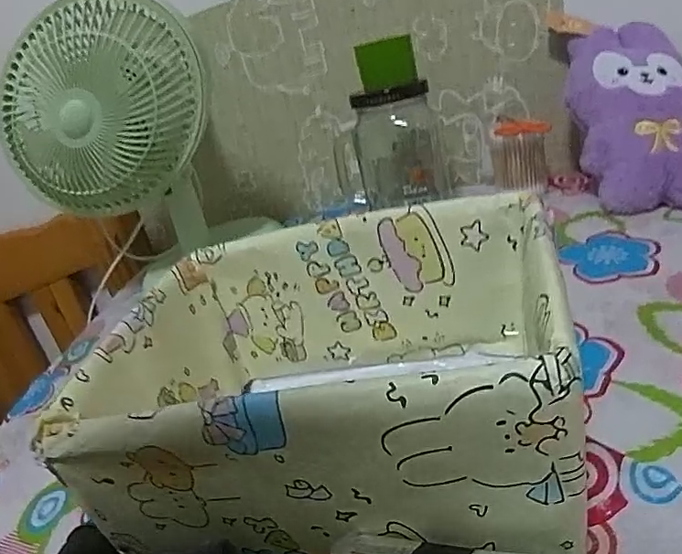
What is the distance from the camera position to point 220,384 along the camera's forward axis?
311mm

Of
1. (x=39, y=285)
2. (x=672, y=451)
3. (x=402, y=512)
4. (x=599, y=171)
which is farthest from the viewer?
(x=39, y=285)

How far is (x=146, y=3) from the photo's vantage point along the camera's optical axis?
1.374 feet

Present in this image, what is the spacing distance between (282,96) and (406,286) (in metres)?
0.43

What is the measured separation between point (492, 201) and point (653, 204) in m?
0.27

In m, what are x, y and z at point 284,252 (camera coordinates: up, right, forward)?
(0.013, -0.030, 0.301)

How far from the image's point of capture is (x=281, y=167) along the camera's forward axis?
2.234 ft

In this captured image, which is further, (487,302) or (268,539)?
(487,302)

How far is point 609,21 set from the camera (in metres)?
0.52

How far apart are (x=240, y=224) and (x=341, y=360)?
375 mm

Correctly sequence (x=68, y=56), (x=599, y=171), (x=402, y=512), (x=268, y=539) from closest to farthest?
1. (x=402, y=512)
2. (x=268, y=539)
3. (x=68, y=56)
4. (x=599, y=171)

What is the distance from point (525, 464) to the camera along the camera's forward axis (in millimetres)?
146

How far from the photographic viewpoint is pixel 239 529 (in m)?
0.19

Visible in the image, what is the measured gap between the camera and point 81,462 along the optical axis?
18.1 cm

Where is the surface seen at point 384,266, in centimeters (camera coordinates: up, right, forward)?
(0.5, 2.2, 29.1)

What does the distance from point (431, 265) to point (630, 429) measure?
12.7cm

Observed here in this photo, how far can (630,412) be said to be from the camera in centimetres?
23.7

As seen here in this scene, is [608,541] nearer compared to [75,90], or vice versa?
[608,541]

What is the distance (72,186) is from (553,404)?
47.8cm

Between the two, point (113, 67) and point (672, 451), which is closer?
point (672, 451)

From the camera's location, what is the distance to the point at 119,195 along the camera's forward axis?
0.50 meters

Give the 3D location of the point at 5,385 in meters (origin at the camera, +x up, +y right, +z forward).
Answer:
(-0.150, -0.632, 0.901)

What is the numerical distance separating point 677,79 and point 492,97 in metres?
0.20
